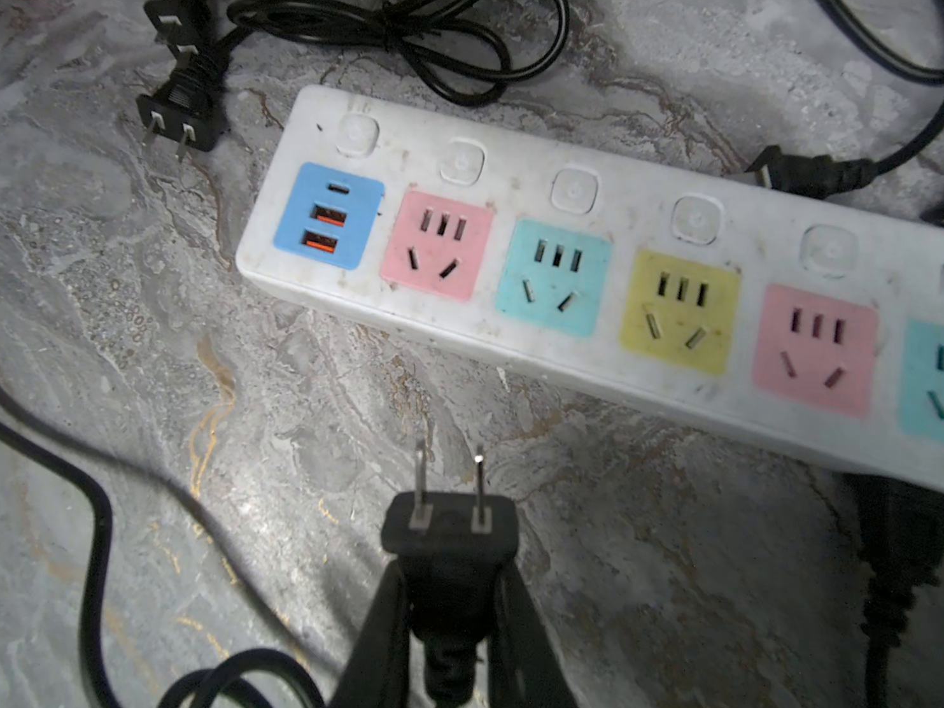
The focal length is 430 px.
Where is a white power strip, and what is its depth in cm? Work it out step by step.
Pixel: (747, 245)
Edge pixels: (656, 412), (717, 177)
Span in the image = √((717 − 656)² + (412 − 177)²) = 243 px
True span ≈ 8.1 cm
Depth = focal length × true span / span in the image = 430 × 8.1 / 243 = 14.3 cm
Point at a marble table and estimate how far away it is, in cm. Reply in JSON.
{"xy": [59, 495], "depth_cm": 17.3}
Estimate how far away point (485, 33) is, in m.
0.198
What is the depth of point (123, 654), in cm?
15.9
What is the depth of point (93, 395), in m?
0.180
